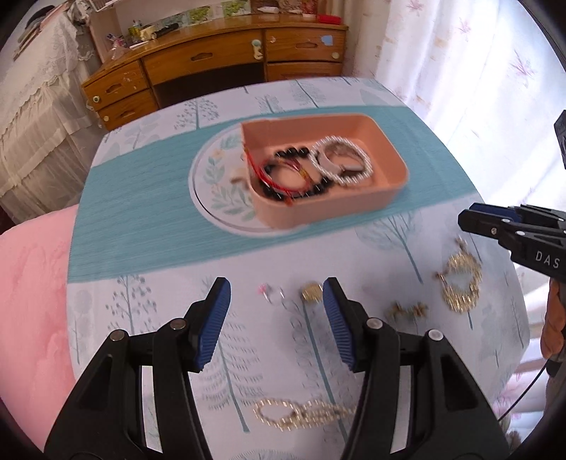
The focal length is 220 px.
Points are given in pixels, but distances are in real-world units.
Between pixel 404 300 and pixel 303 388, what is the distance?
0.432ft

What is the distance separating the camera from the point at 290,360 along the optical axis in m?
0.168

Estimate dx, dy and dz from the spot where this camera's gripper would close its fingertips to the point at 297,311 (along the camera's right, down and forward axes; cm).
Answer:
(1.9, 4.8, 5.9)

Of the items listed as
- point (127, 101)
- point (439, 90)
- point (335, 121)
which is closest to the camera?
point (335, 121)

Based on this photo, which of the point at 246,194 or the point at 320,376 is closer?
the point at 320,376

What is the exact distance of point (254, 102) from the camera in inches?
14.03

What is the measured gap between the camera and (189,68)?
669 millimetres

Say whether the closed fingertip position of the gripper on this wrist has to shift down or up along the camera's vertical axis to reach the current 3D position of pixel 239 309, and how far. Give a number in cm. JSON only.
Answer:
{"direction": "down", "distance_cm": 4.7}

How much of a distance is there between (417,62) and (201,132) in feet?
2.070

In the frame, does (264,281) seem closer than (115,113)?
Yes

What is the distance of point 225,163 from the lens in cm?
28.1

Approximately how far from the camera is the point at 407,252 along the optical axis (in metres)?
0.211

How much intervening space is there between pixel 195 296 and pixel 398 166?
0.267 m

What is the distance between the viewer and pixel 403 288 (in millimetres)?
193

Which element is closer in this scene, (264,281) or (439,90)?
(264,281)

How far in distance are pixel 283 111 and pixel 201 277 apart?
11.33 inches

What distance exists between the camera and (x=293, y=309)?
19.1cm

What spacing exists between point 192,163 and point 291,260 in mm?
195

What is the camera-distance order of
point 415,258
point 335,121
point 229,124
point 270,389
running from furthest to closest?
1. point 229,124
2. point 335,121
3. point 415,258
4. point 270,389

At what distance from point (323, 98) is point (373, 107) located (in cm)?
9.9

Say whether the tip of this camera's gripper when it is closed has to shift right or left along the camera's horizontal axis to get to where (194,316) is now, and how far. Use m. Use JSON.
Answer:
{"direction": "left", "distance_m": 0.035}

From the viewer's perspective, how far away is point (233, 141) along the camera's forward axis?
0.993 feet

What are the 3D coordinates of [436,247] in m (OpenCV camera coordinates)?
(0.193, 0.030, 0.212)

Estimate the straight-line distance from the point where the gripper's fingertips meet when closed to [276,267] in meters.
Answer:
0.082

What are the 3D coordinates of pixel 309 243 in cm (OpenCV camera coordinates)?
(3.3, 2.2, 22.2)

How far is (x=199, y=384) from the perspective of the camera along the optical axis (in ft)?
0.507

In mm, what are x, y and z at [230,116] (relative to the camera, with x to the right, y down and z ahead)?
(-81, -181, 335)
